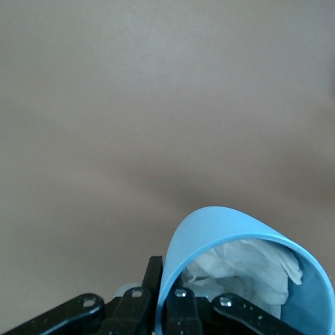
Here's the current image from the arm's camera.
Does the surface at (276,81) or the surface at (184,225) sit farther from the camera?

surface at (276,81)

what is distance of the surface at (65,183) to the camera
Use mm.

451

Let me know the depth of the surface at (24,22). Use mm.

400

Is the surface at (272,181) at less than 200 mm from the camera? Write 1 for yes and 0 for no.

0

